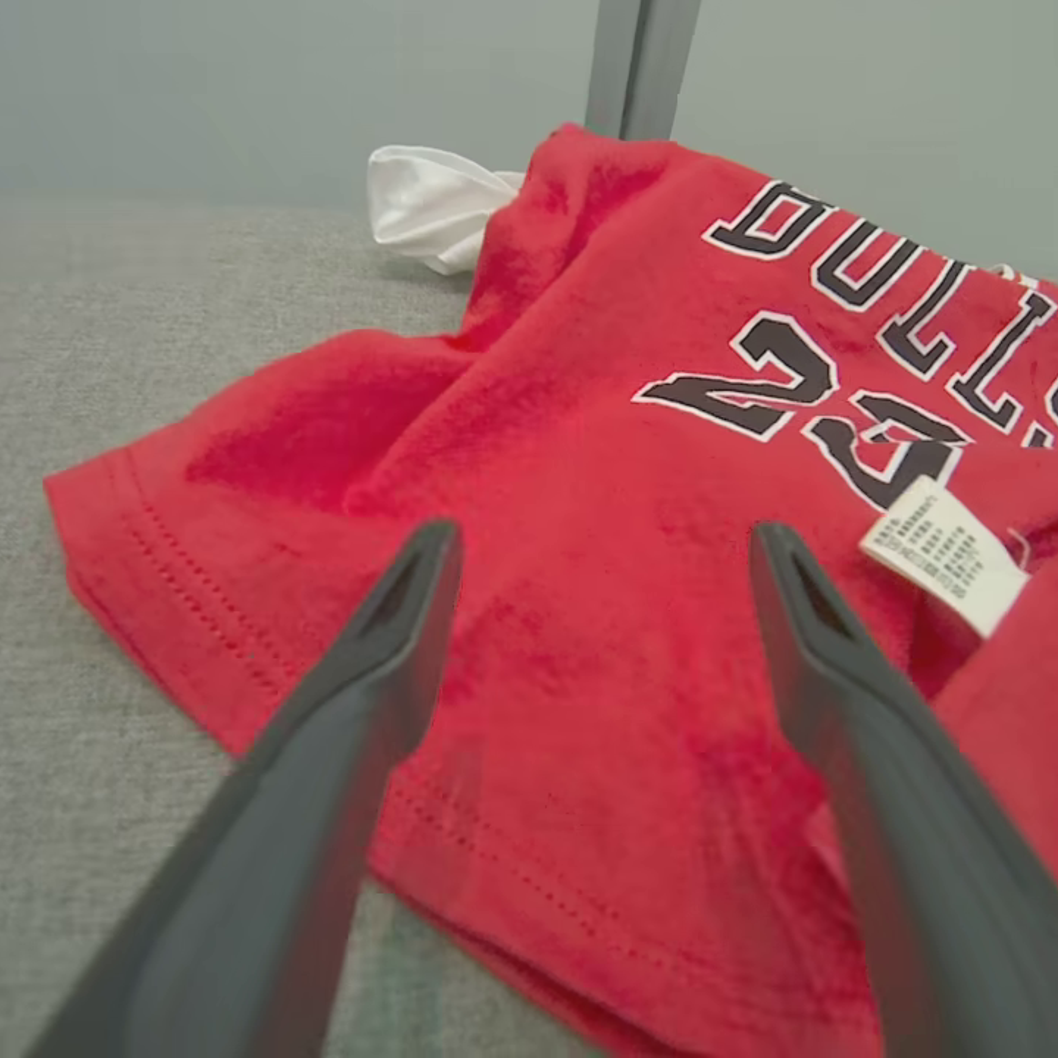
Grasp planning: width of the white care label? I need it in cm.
3.2
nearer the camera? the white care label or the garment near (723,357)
white care label
